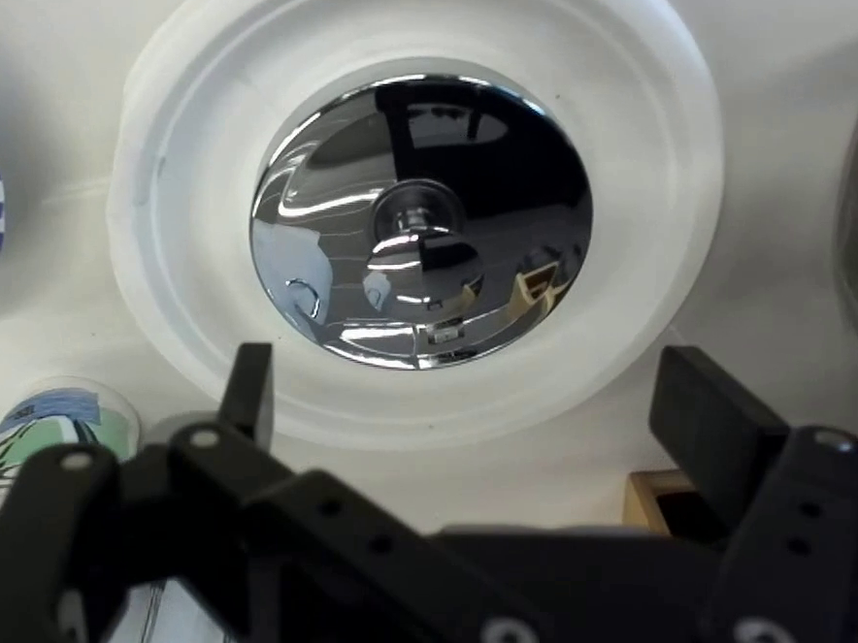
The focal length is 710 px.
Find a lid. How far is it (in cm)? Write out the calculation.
Position in the image: (419, 285)
Edges: (249, 223), (592, 223)
Apparent size = 592 - 249 = 343 px
Real size ≈ 13.0 cm
Distance = focal length × real size / apparent size = 710 × 13.0 / 343 = 26.9 cm
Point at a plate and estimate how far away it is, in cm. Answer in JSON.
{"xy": [177, 188], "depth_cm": 26.8}
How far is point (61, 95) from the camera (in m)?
0.26
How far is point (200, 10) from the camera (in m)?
0.22
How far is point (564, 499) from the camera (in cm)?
38.2
